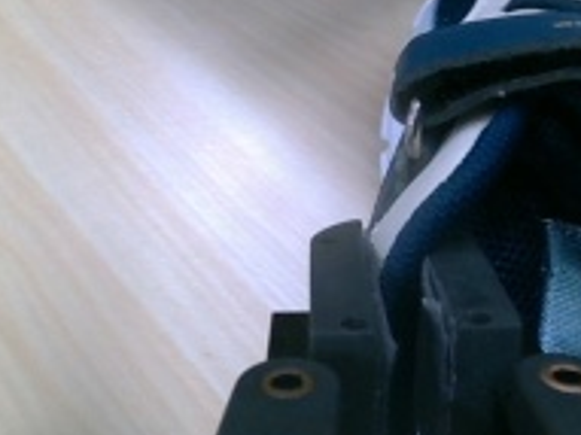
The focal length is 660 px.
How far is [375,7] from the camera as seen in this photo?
244mm

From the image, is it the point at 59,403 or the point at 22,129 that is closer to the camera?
the point at 59,403

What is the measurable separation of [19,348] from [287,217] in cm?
9.2

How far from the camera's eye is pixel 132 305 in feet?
0.680

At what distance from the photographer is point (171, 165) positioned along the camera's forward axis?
228 millimetres

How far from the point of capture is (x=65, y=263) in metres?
0.219

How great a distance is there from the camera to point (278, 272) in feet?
0.667

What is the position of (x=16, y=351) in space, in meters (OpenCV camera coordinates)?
(-0.084, 0.042, 0.208)

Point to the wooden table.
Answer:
(62, 129)

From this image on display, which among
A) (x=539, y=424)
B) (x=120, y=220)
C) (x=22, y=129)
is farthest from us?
(x=22, y=129)

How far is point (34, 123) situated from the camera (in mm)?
248

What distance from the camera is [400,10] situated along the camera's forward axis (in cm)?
24.1

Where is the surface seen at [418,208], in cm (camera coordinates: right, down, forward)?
(1.9, -0.1, 9.5)

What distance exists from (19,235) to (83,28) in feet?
0.294

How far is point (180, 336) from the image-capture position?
7.86 inches

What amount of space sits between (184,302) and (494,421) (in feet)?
0.463

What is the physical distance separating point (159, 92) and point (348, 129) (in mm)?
72

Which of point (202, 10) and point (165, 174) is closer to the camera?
point (165, 174)
